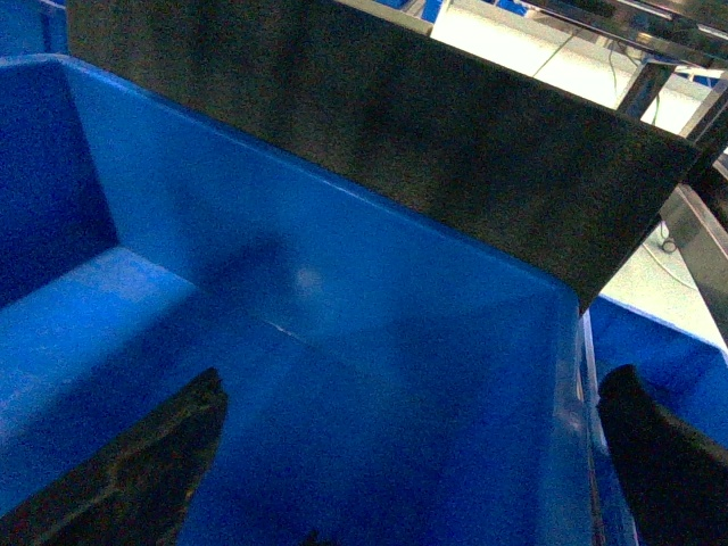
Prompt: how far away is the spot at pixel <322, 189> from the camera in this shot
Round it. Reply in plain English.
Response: Relative to the camera, the spot at pixel <322, 189> sits at a depth of 33 centimeters.

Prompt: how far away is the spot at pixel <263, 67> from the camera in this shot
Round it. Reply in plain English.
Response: Relative to the camera, the spot at pixel <263, 67> sits at a depth of 32 centimeters.

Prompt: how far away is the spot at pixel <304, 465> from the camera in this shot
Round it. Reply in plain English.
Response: Relative to the camera, the spot at pixel <304, 465> sits at a depth of 34 centimeters.

